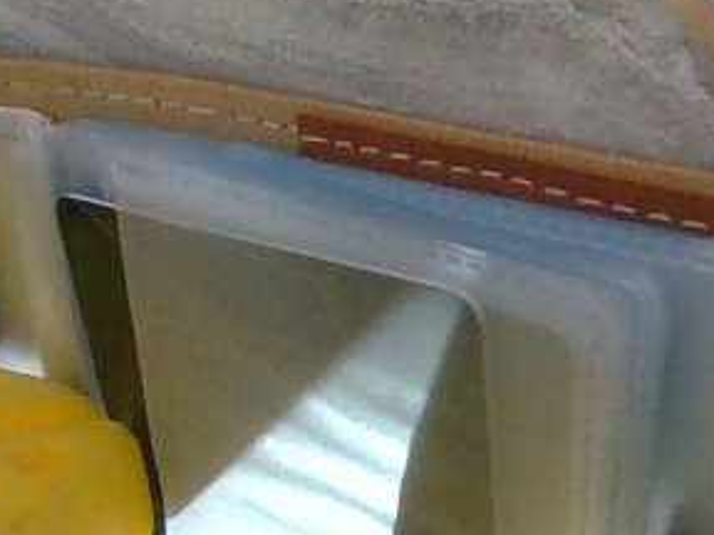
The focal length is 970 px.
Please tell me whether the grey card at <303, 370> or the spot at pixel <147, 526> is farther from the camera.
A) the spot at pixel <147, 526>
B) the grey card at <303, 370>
A)
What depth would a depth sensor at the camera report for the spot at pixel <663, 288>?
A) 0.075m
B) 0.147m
A)
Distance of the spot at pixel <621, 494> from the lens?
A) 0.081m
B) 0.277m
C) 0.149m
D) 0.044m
A)
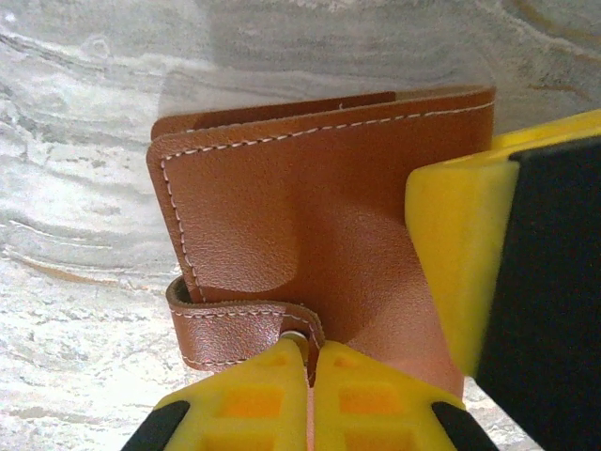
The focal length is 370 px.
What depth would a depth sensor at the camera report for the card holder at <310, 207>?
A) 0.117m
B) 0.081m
B)
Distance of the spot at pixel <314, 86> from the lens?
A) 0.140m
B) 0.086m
B)
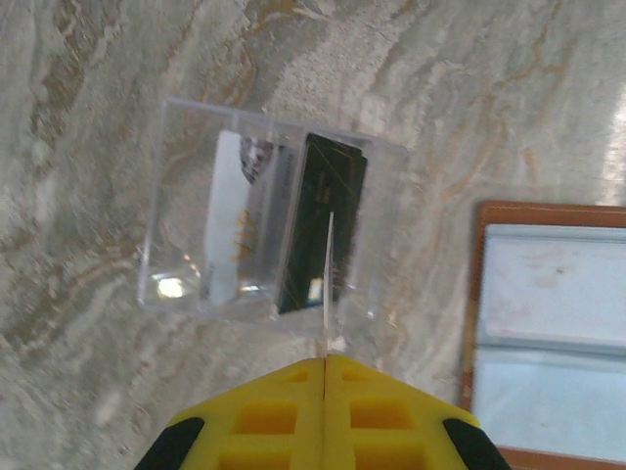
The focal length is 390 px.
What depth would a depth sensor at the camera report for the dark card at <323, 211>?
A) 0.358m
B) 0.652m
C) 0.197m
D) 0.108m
C)
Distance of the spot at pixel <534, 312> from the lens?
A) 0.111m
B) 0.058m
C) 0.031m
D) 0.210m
D)
